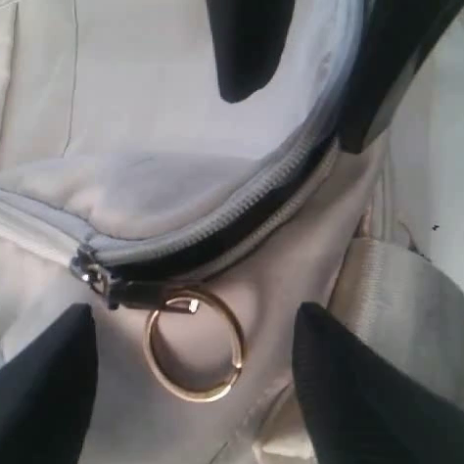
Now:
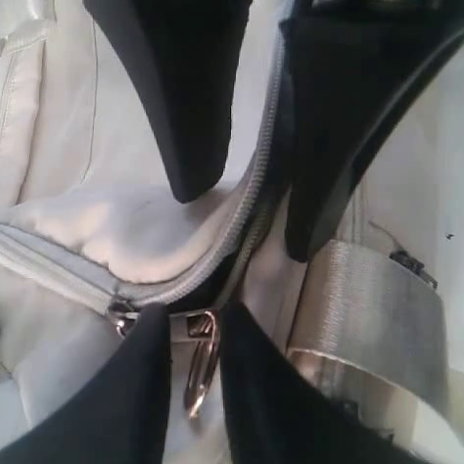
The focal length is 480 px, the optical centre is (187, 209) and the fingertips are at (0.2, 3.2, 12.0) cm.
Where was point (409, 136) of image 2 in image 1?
[409, 120]
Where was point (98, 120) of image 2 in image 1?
[78, 93]
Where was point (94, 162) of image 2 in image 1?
[75, 138]
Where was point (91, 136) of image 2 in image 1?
[70, 110]
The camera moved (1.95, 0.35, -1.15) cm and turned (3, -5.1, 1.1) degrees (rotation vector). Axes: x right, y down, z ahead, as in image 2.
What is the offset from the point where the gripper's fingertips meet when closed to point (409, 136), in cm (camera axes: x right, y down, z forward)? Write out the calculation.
Match in image 1: (409, 120)
Lens distortion: small
Without the rotation = (409, 120) rotated by (-3, 5.1, -1.1) degrees = (459, 137)
Parallax in x = 459 - 409 = 50 px
Pixels from centre = 459 - 187 = 272 px
Depth = (focal length × move right - pixels from centre × move ahead) / parallax = (480 × 1.95 - 272 × (-1.15)) / 50 = (936 - (-312.8)) / 50 = 1248.8 / 50 = 25.0 cm
Right of the camera ≈ 11.4 cm
Down from the camera ≈ -3.7 cm
From the fingertips = (right, down, depth) - fingertips = (11.4, -3.7, 25.0) - (0.2, 3.2, 12.0) = (11.2, -6.9, 13.0) cm
Between the fingers? no
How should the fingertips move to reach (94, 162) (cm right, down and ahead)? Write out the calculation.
Match in image 1: (75, 138)
Lens distortion: small
Without the rotation = (75, 138) rotated by (-3, 5.1, -1.1) degrees = (119, 166)
Parallax in x = 119 - 94 = 25 px
Pixels from centre = 119 - 187 = -68 px
Depth = (focal length × move right - pixels from centre × move ahead) / parallax = (480 × 1.95 - (-68) × (-1.15)) / 25 = (936 - 78.2) / 25 = 857.8 / 25 = 34.3 cm
Right of the camera = (x - centre x) × depth / focal length = (94 - 187) × 34.3 / 480 = -6.6 cm
Down from the camera = (y - centre y) × depth / focal length = (162 - 209) × 34.3 / 480 = -3.4 cm
From the fingertips = (right, down, depth) - fingertips = (-6.6, -3.4, 34.3) - (0.2, 3.2, 12.0) = (-6.8, -6.6, 22.3) cm
Between the fingers? no
